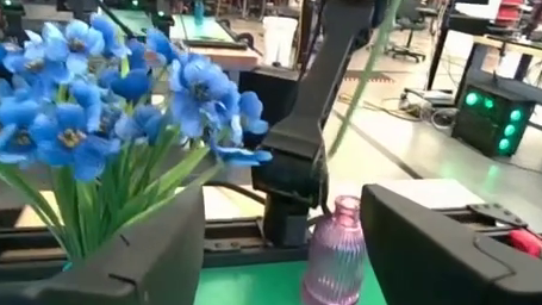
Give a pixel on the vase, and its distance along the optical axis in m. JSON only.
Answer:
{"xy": [336, 275], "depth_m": 0.405}

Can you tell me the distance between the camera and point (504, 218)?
621 mm

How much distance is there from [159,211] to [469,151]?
3.53m

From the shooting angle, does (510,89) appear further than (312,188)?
Yes

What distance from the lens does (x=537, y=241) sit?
56.9 centimetres

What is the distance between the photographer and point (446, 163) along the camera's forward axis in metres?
2.93

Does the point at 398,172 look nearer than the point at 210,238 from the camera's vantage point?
No

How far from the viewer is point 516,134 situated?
3146 mm

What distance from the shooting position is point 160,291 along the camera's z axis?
2.68 inches

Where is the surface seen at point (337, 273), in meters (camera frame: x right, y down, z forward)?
(0.067, 0.123, 0.404)

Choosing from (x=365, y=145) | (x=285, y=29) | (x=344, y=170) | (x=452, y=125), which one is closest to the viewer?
(x=344, y=170)

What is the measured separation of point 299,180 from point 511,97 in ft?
10.60

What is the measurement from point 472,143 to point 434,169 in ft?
2.48

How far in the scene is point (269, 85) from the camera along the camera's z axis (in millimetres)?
2444

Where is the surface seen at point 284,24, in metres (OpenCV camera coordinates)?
(0.144, -1.472, 4.412)

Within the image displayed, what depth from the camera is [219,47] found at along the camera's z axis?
5.812 feet

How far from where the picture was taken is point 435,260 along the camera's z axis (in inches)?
2.92

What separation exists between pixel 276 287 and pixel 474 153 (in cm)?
319.9
